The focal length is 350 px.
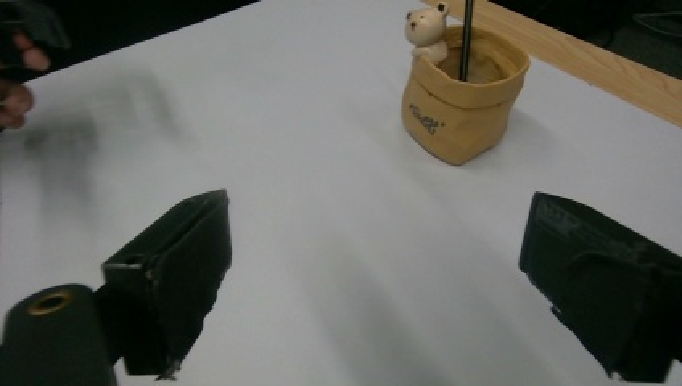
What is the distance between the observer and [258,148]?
313 mm

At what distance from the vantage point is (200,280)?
2.82 inches

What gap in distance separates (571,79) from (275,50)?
316 mm

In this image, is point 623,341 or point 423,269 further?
point 423,269

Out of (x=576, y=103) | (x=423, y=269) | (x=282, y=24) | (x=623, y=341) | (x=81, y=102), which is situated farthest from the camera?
(x=282, y=24)

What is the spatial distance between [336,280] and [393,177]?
9.6 cm

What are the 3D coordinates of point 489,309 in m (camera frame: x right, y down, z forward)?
(0.090, 0.070, 0.209)

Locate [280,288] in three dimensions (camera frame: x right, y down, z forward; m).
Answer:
(-0.039, 0.063, 0.229)

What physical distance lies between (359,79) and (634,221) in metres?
0.260

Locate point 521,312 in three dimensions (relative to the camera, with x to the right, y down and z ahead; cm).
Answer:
(10.8, 7.1, 20.6)

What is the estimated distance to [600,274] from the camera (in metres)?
0.067

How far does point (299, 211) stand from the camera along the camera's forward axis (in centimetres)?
26.6

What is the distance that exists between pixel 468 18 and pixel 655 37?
1.790 m

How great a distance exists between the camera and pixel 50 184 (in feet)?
1.013

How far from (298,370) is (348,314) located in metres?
0.043

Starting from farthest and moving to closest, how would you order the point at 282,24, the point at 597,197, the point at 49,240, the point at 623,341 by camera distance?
the point at 282,24, the point at 49,240, the point at 597,197, the point at 623,341

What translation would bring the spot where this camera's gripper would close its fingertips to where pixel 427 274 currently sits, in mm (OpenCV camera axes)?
(47, 46, 114)

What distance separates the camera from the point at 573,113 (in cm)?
30.5

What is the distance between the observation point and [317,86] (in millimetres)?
364

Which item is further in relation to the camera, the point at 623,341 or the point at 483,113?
the point at 483,113

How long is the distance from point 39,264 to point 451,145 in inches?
12.59

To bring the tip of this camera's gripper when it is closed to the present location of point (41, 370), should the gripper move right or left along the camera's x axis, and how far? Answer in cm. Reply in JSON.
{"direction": "left", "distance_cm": 4.8}

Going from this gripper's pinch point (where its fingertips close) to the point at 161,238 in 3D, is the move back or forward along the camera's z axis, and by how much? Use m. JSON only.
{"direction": "back", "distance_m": 0.048}

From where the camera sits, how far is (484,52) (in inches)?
10.48

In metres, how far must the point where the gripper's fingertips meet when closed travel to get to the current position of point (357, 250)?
0.134

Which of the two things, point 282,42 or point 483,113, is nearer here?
point 483,113

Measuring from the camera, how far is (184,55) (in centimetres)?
42.6
